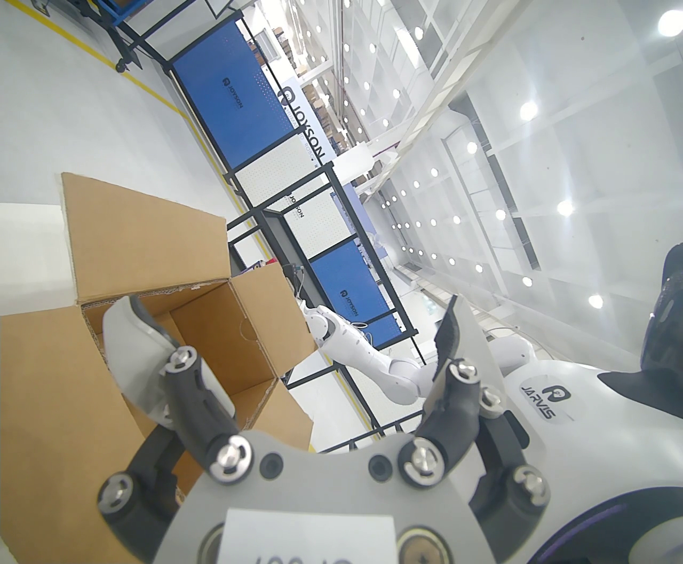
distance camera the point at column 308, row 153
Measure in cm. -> 302.7
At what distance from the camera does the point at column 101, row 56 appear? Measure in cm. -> 175.4
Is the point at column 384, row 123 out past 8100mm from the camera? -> no
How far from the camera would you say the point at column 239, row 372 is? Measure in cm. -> 53.0
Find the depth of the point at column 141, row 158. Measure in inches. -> 68.6
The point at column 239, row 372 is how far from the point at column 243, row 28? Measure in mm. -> 4084
